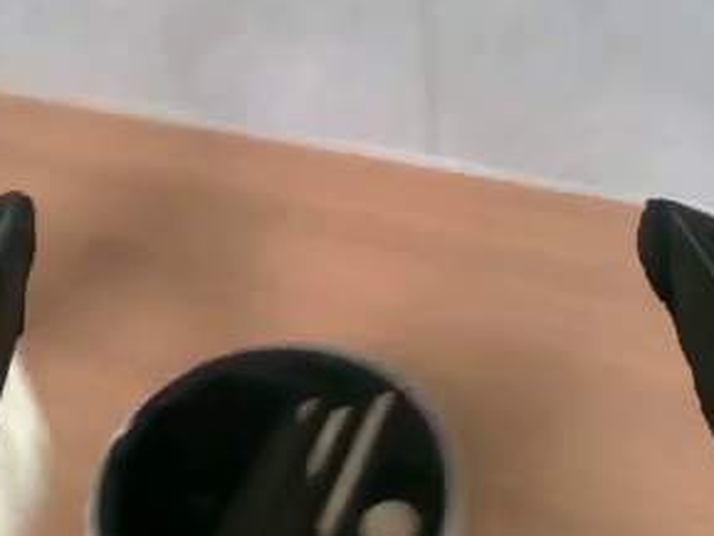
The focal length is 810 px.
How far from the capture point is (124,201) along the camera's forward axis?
2.801 ft

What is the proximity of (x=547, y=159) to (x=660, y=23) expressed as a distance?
0.525 ft

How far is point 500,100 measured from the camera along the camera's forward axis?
732 millimetres

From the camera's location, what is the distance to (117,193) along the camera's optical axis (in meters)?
0.862

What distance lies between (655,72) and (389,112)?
0.811 feet

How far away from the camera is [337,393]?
1.174 feet

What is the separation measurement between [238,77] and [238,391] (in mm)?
549

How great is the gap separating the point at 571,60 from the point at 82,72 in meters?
0.574

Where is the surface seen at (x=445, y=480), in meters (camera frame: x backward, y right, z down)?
(-0.323, 0.034, 0.083)

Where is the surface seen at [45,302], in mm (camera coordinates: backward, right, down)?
(-745, -297, 33)

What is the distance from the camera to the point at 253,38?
2.620ft

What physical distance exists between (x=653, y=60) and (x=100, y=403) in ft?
1.724

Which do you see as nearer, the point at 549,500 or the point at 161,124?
the point at 549,500

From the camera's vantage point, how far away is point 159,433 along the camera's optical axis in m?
0.348

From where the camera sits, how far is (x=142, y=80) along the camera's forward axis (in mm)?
904

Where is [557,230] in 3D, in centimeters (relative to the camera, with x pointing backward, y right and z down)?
(-73.9, 17.7, -3.4)

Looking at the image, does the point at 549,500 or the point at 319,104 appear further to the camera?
the point at 319,104

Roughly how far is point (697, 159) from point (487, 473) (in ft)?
1.067

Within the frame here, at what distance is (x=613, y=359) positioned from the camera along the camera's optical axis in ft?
2.113

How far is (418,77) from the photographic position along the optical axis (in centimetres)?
75.2
